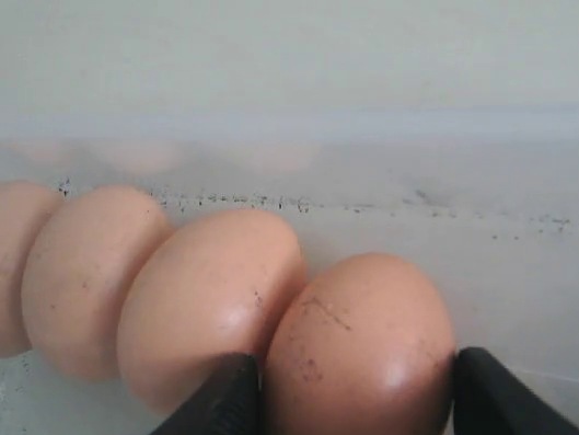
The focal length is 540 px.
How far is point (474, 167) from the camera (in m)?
0.155
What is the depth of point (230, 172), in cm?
18.8
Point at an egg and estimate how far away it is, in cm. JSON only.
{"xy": [358, 386], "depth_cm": 10.0}
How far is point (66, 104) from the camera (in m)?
0.227
